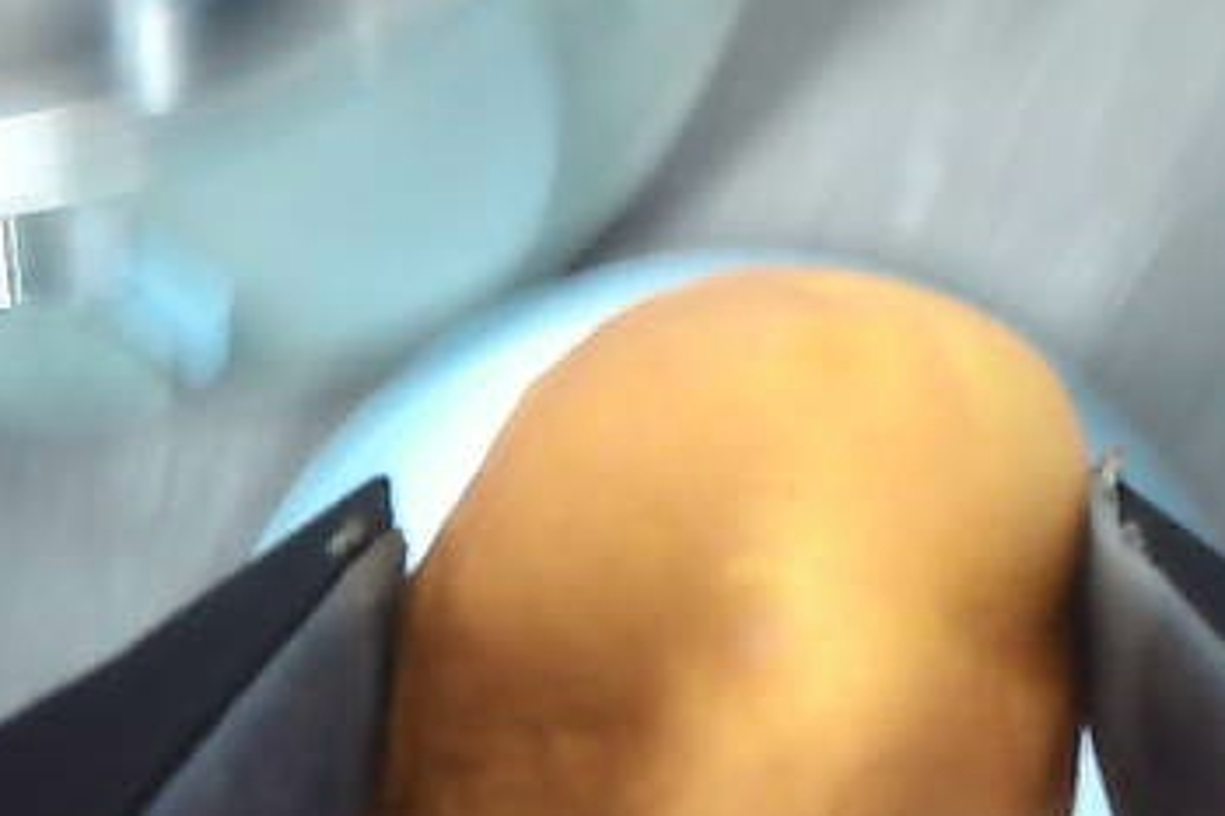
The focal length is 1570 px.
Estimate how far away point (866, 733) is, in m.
0.099
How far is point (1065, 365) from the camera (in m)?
0.345
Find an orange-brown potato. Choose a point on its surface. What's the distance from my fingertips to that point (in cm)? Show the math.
Where the fingertips would meet: at (737, 520), depth ≈ 13.4 cm
Orange-brown potato: at (736, 656), depth ≈ 10.0 cm
Forward = object depth − fingertip depth = 10.0 − 13.4 = -3.4 cm
Right of the fingertips ≈ 0.0 cm
Down from the fingertips ≈ 0.2 cm
Total distance = √(forward² + right² + down²) = √((-3.4)² + 0.0² + 0.2²) = 3.4 cm
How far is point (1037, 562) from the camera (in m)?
0.117
